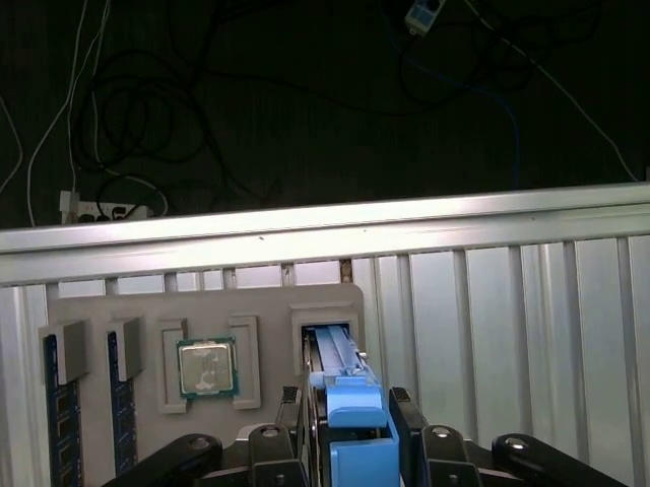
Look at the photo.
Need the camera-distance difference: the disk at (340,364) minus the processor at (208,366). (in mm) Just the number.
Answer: -94
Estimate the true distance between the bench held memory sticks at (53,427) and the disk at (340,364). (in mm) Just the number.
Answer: 194
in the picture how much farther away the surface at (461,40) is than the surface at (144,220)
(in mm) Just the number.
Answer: 849
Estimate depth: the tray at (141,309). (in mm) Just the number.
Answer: 261
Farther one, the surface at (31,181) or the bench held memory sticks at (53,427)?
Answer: surface at (31,181)
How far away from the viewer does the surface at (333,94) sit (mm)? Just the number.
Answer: 1104
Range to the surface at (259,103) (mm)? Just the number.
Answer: 1096
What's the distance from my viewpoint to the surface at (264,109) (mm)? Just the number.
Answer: 1097
